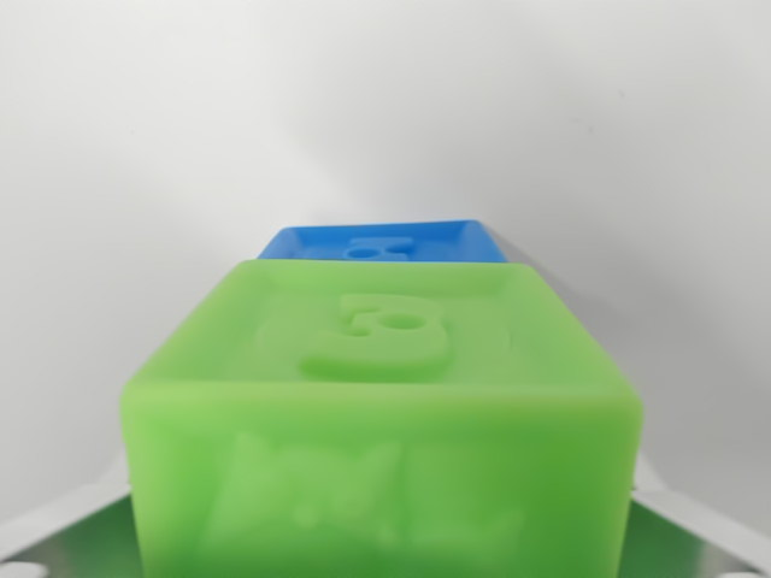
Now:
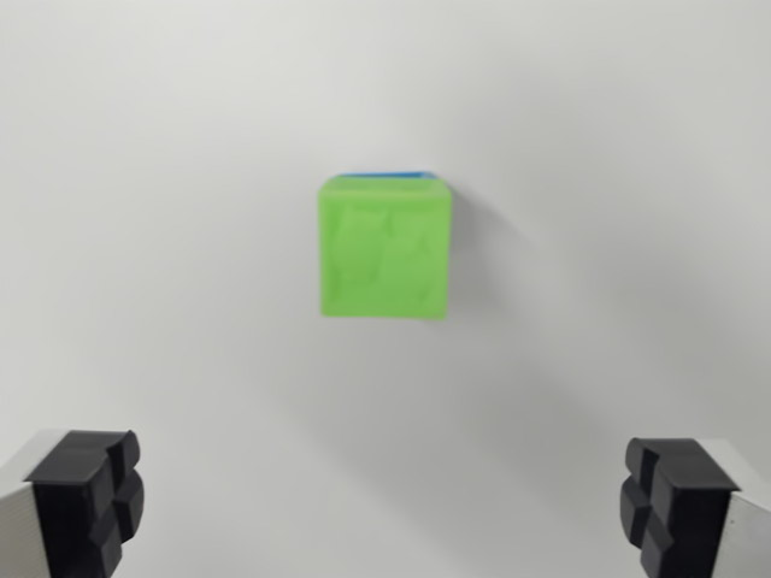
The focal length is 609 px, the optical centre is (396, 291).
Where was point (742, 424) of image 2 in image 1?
out of view
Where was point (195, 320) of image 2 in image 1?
[12, 512]
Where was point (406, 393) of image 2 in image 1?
out of view
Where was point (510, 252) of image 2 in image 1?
[642, 383]
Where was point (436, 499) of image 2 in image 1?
out of view
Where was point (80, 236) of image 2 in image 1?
out of view
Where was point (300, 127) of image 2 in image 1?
[200, 129]
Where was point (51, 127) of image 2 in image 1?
out of view
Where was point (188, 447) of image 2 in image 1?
out of view
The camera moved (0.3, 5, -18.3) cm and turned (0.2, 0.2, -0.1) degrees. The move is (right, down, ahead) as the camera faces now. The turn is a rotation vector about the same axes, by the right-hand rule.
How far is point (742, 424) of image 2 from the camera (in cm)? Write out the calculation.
In image 1: out of view, so can't triangulate
Estimated depth ≈ 39.1 cm
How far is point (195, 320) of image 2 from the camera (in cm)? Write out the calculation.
In image 1: (12, 512)
Lens distortion: small
Without the rotation = (12, 512) rotated by (-0.2, -0.2, 0.1) degrees = (8, 514)
Disparity in y = 514 − 320 = 194 px
Pixels from centre = 514 − 291 = 223 px
Depth = (focal length × move down − pixels from centre × move ahead) / disparity = (609 × 5 − 223 × (-18.3)) / 194 = (3045 − (-4080.9)) / 194 = 7125.9 / 194 = 36.7 cm
